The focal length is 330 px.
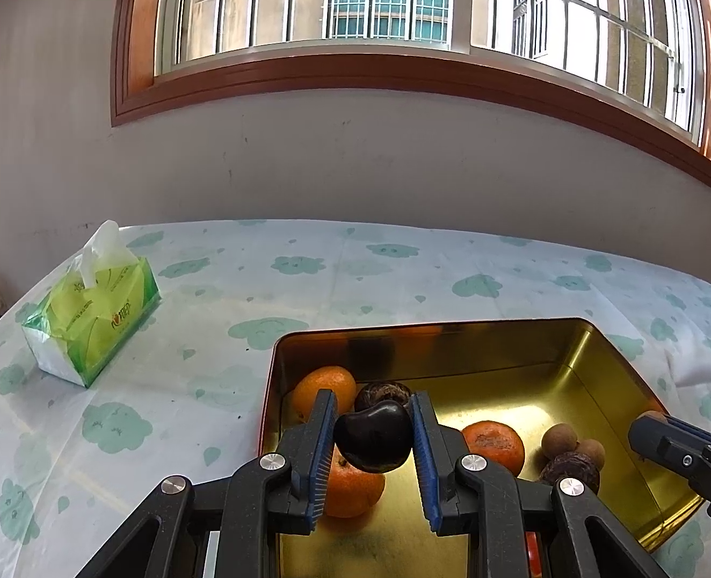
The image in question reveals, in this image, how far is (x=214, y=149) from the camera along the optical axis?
58.5cm

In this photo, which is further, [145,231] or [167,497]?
[145,231]

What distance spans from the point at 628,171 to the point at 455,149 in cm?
39.0

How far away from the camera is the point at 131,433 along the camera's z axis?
6.83 inches

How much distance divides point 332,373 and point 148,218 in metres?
0.721

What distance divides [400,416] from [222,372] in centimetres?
17.4

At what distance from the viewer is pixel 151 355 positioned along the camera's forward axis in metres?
0.242

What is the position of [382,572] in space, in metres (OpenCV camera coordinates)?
(0.011, 0.135, 0.115)

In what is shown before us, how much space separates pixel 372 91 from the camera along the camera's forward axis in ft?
1.665

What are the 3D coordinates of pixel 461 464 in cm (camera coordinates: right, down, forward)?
(2.7, 4.5, 7.4)

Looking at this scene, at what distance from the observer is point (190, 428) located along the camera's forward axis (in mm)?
185

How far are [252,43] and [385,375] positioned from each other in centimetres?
86.2

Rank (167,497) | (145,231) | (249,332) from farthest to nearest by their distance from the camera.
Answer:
(145,231)
(249,332)
(167,497)

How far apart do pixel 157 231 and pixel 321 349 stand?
1.487 feet

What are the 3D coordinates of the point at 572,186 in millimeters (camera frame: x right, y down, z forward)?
(421, -212, 526)

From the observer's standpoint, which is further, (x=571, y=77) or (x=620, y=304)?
(x=571, y=77)

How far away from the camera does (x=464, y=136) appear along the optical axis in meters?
0.524

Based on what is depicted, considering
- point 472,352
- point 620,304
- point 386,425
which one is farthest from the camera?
point 620,304

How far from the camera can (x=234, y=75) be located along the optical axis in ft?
1.641

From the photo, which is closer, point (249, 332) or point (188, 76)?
point (249, 332)

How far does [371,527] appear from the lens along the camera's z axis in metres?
0.137

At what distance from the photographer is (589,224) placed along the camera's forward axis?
554mm
